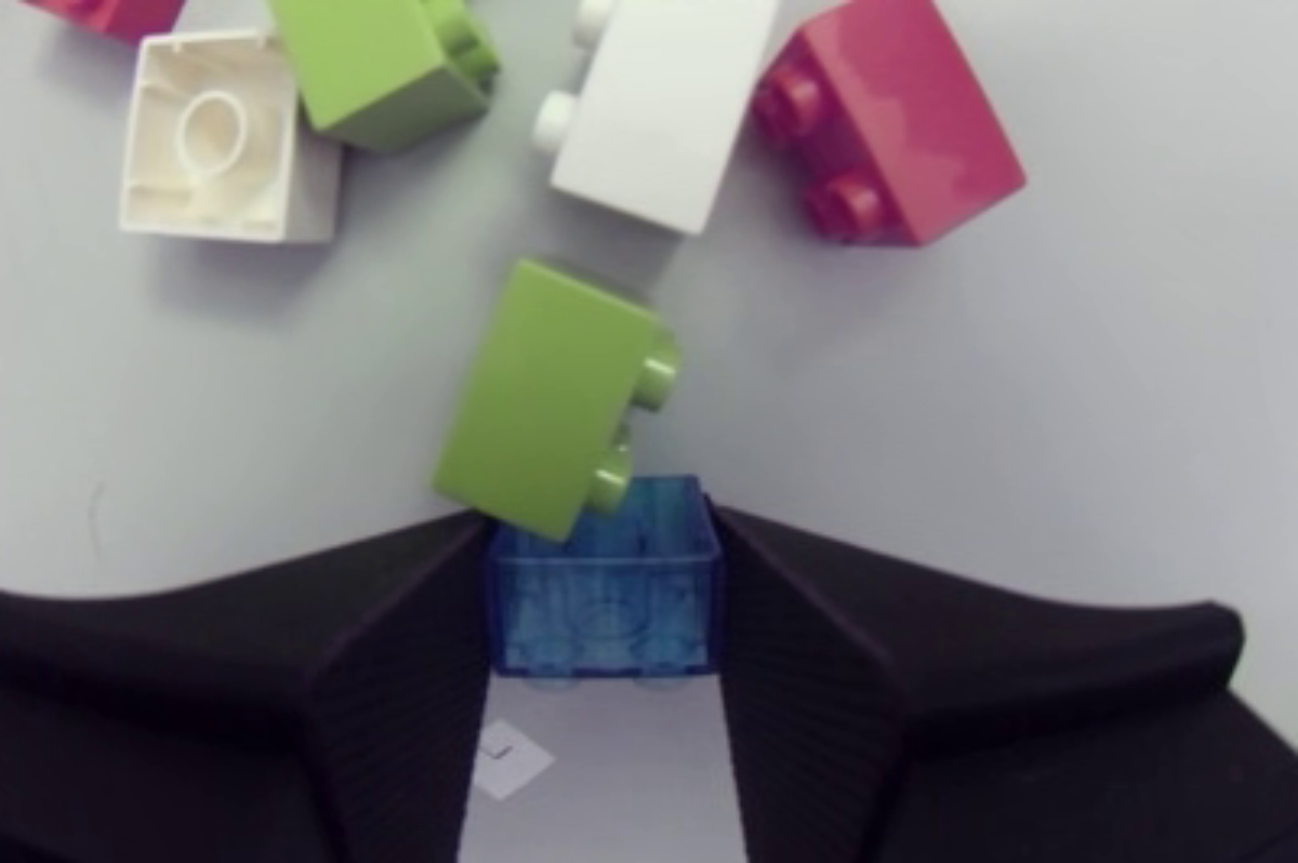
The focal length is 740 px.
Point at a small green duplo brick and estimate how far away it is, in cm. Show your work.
Pixel: (579, 355)
Endpoints: (512, 520), (606, 292)
Size in the image = sqrt((606 - 512)^2 + (520 - 292)^2) = 247 px
True size ≈ 3.1 cm
Distance = focal length * true size / size in the image = 740 * 3.1 / 247 = 9.3 cm
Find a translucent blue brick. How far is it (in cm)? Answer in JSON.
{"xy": [608, 595], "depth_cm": 9.1}
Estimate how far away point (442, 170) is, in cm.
11.7
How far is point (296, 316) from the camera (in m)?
0.121
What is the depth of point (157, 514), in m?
0.127
